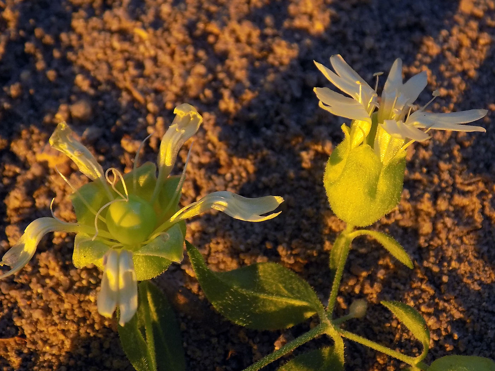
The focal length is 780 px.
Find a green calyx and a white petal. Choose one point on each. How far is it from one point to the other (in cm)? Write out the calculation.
Green calyx: pixel (130, 221), depth: about 10.5 cm
White petal: pixel (232, 206), depth: about 10.6 cm
Difference in the image plane: about 1.4 cm
Depth difference = 10.6 - 10.5 = 0.1 cm
Straight-line distance = sqrt(difference in the image plane^2 + depth difference^2) = sqrt(1.4^2 + 0.1^2) = 1.4 cm
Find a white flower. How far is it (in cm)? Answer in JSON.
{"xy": [387, 108], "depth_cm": 11.4}
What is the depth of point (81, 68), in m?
0.134
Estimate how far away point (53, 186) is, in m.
0.125
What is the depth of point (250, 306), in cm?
11.6
